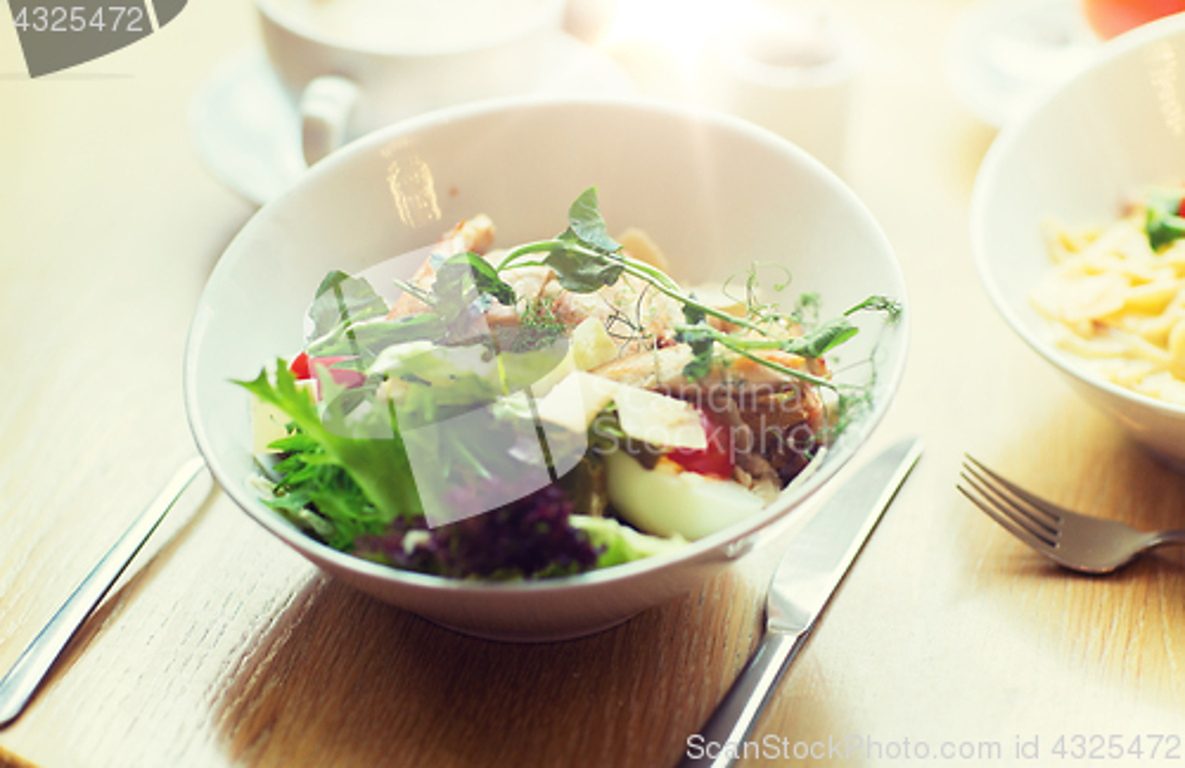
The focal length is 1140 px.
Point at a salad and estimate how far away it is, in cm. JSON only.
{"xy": [546, 406], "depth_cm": 28.2}
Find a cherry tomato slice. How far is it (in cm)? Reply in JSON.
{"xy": [337, 373], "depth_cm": 31.2}
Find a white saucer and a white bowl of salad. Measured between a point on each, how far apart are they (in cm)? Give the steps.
White saucer: at (271, 122), depth ≈ 49.0 cm
White bowl of salad: at (541, 356), depth ≈ 30.0 cm
Gap in the image plane ≈ 16.3 cm
Depth gap = 49.0 − 30.0 = 19.0 cm
Straight-line distance = √(gap in the image plane² + depth gap²) = √(16.3² + 19.0²) = 25.0 cm
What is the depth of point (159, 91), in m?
0.54
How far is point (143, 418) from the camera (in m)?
0.38
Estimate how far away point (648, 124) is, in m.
0.38
